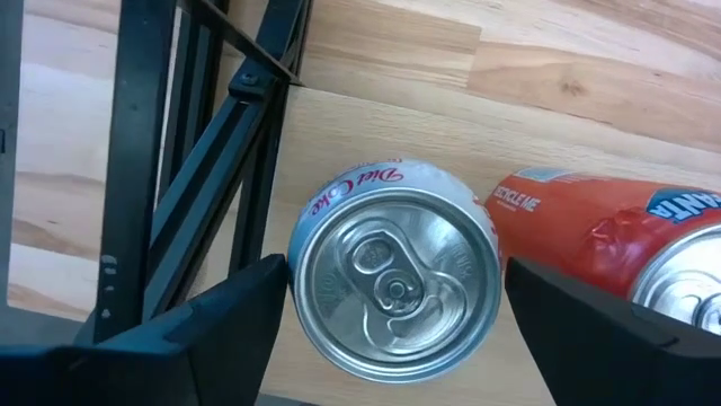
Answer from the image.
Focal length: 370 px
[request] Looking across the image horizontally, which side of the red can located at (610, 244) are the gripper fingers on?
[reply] Left
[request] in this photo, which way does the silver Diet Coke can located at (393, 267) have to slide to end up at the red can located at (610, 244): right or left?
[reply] Right
